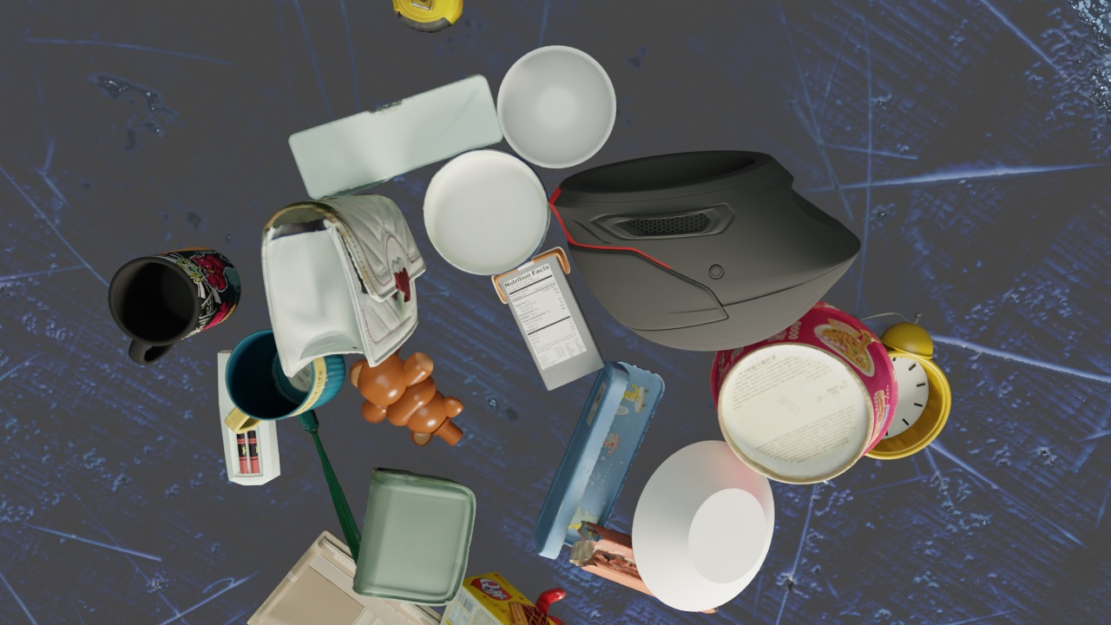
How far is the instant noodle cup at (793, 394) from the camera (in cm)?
75.5
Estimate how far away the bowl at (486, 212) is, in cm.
76.4
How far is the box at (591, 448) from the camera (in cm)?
80.4
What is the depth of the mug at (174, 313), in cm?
76.7
